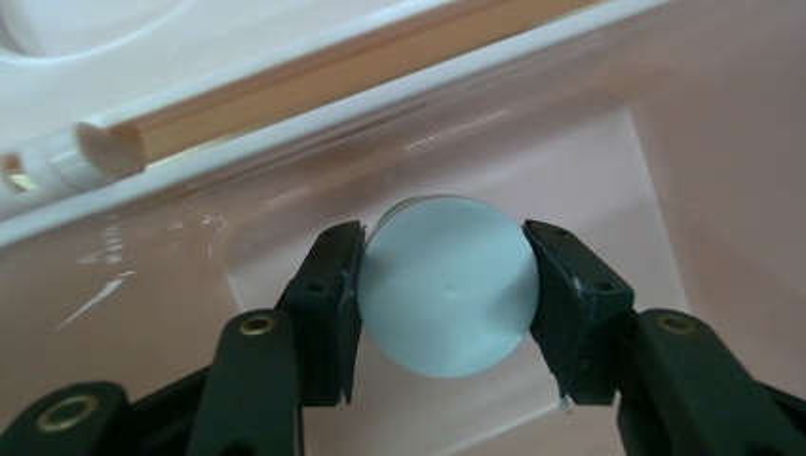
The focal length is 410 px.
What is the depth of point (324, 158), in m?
0.18
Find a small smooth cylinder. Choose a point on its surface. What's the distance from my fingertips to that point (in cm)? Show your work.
Where the fingertips would meet: pixel (438, 255), depth ≈ 11.4 cm
Small smooth cylinder: pixel (447, 284), depth ≈ 8.2 cm
Forward = object depth - fingertip depth = 8.2 - 11.4 = -3.2 cm
Right of the fingertips ≈ -0.1 cm
Down from the fingertips ≈ 0.4 cm
Straight-line distance = √(forward² + right² + down²) = √((-3.2)² + (-0.1)² + 0.4²) = 3.2 cm
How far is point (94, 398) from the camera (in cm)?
5.5
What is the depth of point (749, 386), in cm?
5.4
